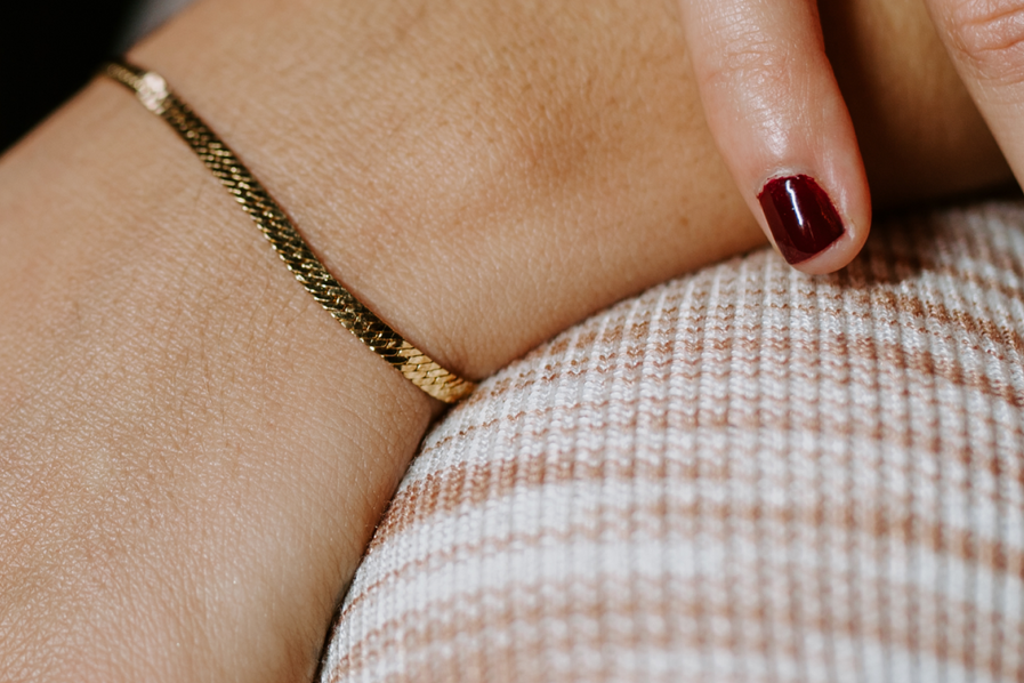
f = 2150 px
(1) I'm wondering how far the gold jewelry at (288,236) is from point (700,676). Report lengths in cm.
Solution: 7.0 cm
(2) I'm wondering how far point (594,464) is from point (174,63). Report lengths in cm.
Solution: 7.8 cm
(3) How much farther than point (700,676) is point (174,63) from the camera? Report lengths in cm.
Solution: 6.1 cm
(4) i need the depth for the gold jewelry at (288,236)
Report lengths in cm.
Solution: 23.4 cm
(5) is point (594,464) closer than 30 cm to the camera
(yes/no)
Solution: yes
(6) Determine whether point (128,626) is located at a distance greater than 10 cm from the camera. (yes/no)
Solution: yes
